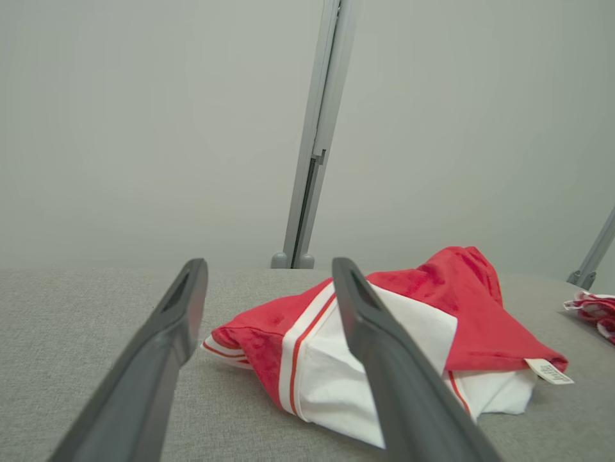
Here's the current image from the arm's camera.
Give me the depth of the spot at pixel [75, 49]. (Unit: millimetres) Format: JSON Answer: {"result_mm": 522}
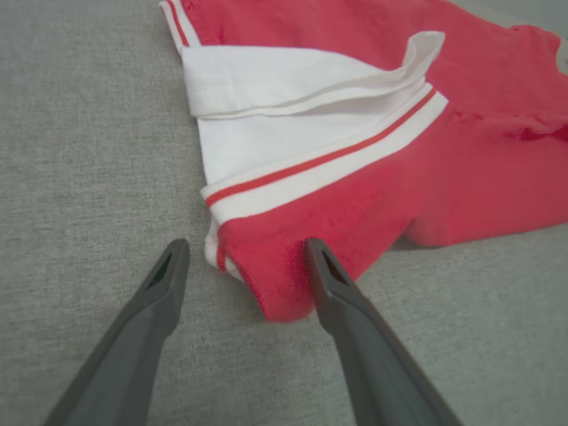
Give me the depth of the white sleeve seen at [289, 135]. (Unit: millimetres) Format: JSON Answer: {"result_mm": 136}
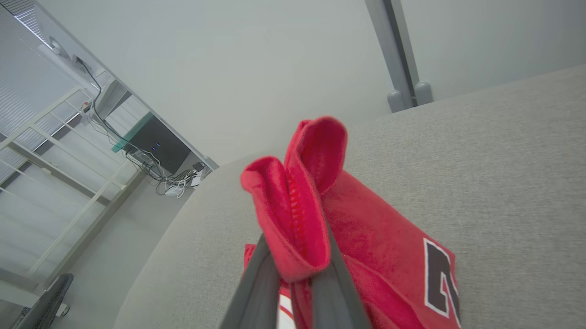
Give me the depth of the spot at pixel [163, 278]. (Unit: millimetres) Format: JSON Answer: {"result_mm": 432}
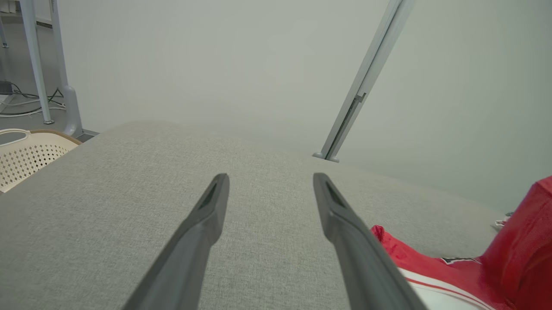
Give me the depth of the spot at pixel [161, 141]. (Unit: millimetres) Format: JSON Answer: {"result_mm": 390}
